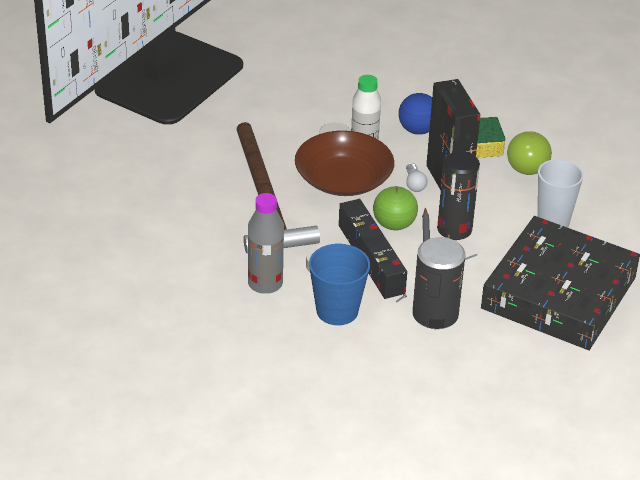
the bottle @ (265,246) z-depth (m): 2.39
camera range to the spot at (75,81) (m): 2.60
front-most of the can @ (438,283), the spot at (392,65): can @ (438,283)
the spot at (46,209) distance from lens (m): 2.58
